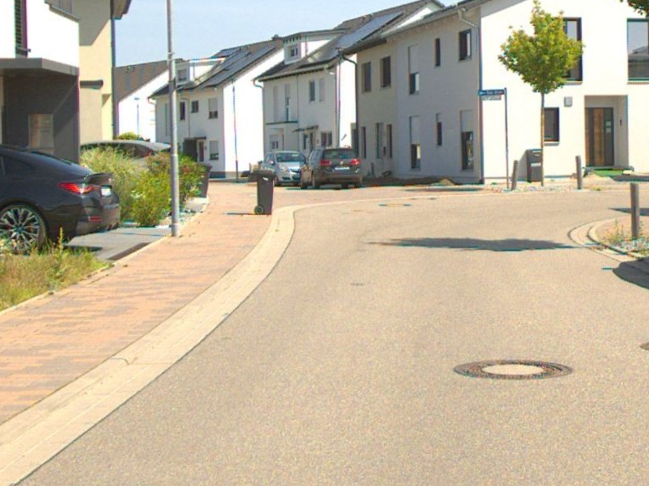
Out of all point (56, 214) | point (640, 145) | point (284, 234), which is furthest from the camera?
point (640, 145)

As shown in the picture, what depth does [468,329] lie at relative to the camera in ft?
38.3

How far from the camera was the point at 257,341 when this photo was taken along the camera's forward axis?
11.0m

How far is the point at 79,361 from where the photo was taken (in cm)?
1001

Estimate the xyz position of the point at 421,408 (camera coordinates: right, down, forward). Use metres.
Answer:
(0.59, 0.96, 8.27)

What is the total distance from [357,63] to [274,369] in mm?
56377

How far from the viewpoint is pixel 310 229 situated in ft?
83.3

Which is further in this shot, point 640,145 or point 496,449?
point 640,145

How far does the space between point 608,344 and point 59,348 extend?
4.26 metres

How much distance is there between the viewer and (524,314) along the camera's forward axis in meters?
12.7

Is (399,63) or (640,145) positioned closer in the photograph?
(640,145)

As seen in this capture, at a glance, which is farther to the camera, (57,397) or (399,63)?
(399,63)

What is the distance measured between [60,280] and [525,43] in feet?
86.1

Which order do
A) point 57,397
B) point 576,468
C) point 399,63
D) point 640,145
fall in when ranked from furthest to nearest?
point 399,63 > point 640,145 > point 57,397 > point 576,468

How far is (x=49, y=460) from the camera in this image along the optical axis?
7.01 metres

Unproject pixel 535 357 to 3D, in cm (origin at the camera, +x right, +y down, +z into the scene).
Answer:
(158, 82, 1007)

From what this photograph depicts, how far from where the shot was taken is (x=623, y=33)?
1895 inches

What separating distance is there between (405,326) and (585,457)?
16.5 feet

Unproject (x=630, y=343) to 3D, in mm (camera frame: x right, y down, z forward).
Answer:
(2467, 780, 10769)

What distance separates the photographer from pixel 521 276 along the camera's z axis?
1643 centimetres

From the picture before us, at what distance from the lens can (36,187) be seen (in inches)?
738

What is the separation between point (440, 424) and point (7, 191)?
12193 mm

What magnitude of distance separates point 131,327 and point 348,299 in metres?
2.97
